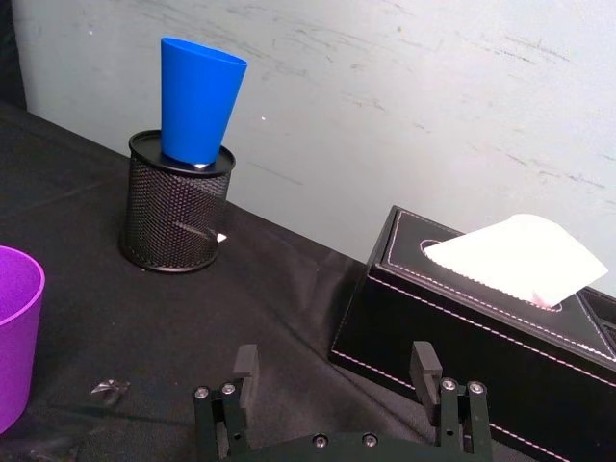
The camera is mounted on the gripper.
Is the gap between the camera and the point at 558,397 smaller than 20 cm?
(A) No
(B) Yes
A
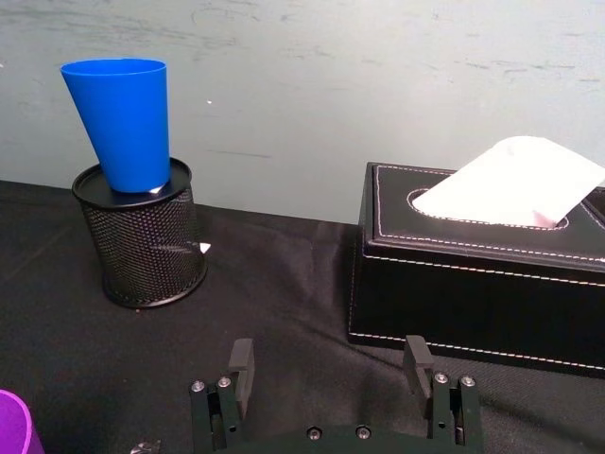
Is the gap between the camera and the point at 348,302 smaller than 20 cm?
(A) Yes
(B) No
B
